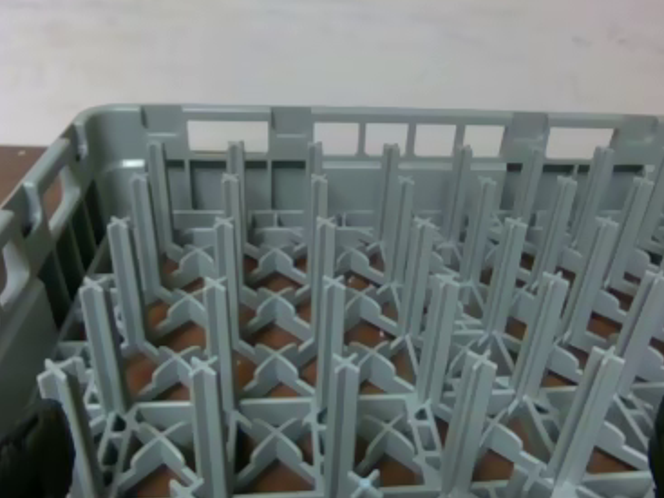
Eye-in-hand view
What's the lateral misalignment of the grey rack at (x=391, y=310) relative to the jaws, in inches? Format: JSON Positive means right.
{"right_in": 1.0}

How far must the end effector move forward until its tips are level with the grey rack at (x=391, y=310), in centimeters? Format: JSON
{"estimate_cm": 25.7}

